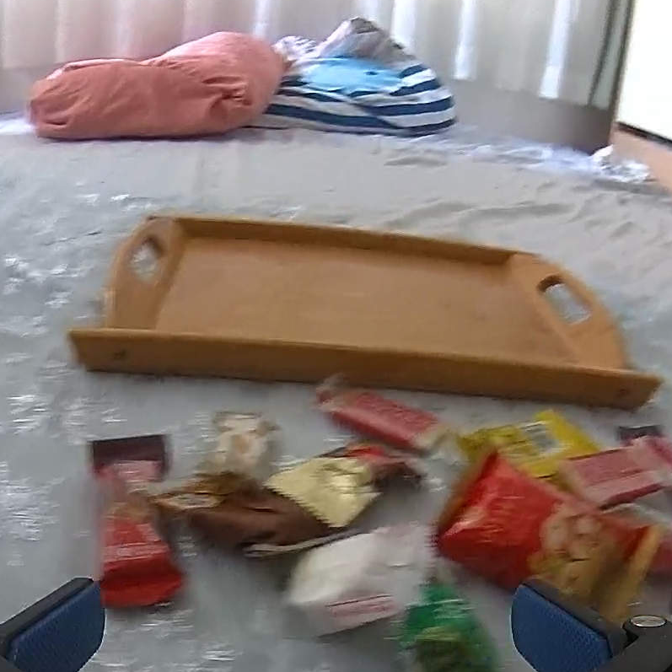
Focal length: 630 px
If the arm picks up the red bar and sets it down on the green pea packet at (446, 663), is its sideways motion in the image leftward?
(a) yes
(b) no
(b) no
A guess about which side of the red bar the green pea packet at (446, 663) is on turned out correct. Which side was guessed, right or left?
(a) right
(b) left
(a) right
